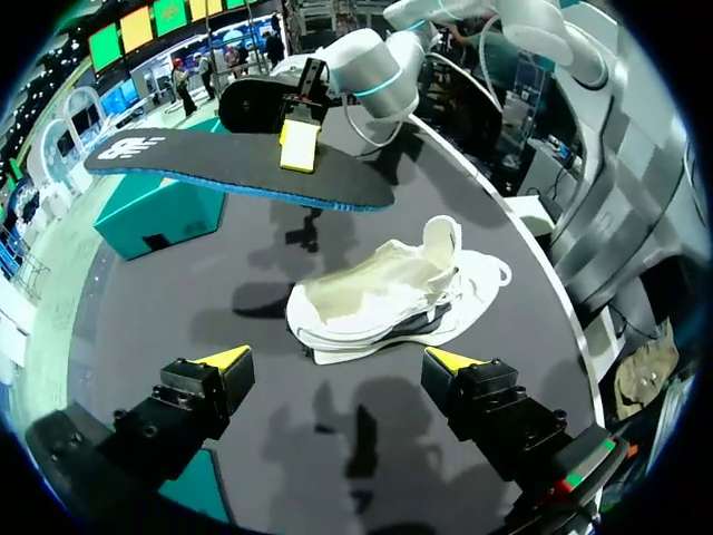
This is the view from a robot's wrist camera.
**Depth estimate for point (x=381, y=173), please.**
about 50.5 cm

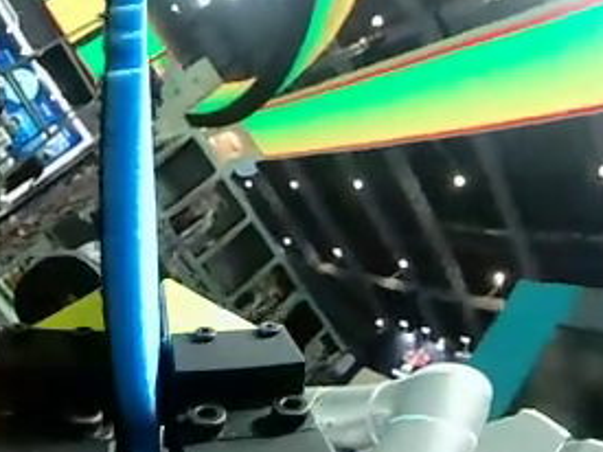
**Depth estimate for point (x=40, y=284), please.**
about 27.5 cm

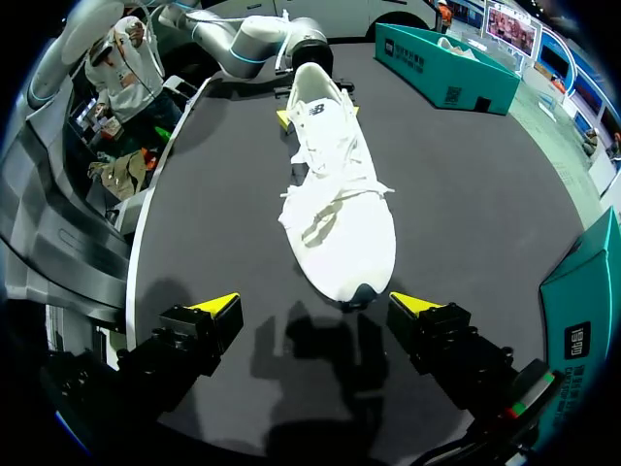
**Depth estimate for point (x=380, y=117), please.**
about 32.9 cm

